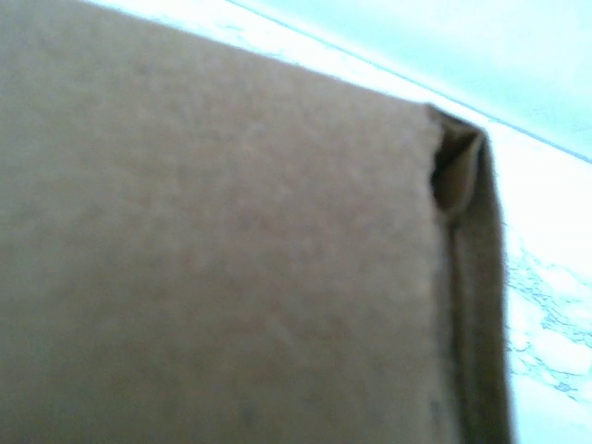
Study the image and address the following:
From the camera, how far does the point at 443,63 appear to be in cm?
32.3

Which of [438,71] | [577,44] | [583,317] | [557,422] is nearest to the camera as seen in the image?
[557,422]

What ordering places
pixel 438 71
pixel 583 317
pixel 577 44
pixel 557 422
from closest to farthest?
pixel 557 422, pixel 583 317, pixel 577 44, pixel 438 71

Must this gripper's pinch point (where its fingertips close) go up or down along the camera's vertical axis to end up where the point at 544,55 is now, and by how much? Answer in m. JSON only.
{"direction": "up", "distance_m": 0.172}

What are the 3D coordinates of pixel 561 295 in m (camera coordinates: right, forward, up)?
(0.171, 0.231, -0.045)

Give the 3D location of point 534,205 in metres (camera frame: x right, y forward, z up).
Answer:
(0.177, 0.269, 0.014)

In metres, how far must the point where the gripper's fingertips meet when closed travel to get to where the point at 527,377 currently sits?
0.17

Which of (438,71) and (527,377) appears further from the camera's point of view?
(438,71)

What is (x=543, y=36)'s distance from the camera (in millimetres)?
280

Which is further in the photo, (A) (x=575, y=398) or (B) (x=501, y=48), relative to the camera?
(B) (x=501, y=48)

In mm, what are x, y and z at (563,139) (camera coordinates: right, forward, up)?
(247, 332, 79)

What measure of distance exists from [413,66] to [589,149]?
0.18 metres

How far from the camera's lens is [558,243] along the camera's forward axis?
0.25 m

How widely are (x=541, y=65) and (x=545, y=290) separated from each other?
191 mm

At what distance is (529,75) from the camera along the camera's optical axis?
0.31 meters

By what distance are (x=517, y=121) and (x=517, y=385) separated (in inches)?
9.62

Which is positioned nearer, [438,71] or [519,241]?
[519,241]

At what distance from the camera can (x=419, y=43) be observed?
0.32 meters

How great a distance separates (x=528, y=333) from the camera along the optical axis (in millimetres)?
211

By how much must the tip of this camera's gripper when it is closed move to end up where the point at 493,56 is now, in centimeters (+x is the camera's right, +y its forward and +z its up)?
(16.6, 21.1, 17.8)

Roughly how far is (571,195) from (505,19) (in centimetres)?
14.7

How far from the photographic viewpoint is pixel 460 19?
0.29 meters

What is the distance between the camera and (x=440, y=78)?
1.086ft

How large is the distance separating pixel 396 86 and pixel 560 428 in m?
0.26

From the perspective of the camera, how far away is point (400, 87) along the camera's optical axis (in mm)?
305

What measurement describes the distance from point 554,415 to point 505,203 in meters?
0.14
